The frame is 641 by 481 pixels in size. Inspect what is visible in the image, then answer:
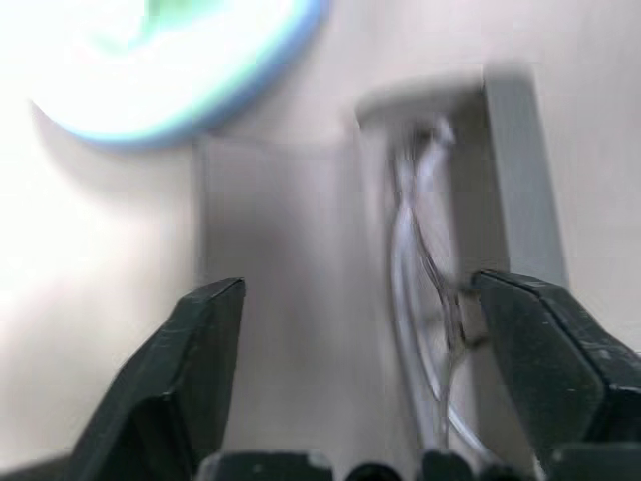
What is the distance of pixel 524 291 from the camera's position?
0.08m

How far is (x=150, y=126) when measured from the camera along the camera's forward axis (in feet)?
0.59

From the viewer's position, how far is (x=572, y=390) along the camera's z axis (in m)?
0.07

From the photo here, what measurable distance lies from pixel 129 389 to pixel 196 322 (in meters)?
0.02

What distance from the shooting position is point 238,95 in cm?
17.0

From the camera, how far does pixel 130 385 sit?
6.1 cm

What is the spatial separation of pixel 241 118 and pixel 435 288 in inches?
4.36

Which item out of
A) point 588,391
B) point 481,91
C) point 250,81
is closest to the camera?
point 588,391

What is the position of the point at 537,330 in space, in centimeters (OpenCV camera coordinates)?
(4.1, 1.6, 7.4)

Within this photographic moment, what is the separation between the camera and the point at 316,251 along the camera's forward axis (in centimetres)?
15.7

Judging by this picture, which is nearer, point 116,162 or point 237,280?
point 237,280

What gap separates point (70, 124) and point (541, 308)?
22.4 cm

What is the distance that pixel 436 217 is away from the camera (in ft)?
0.47

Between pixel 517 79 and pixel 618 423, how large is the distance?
10.8 centimetres

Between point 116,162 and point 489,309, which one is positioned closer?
point 489,309

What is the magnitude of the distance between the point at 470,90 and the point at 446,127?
15 mm

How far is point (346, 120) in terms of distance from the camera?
0.534 feet

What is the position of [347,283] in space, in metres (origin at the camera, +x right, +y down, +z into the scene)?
(0.010, 0.015, 0.153)

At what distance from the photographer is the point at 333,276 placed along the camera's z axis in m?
0.15

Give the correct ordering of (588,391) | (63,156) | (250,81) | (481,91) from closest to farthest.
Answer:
1. (588,391)
2. (481,91)
3. (250,81)
4. (63,156)

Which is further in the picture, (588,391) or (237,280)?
(237,280)

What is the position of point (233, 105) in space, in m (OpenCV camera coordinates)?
(-0.038, -0.060, 0.173)
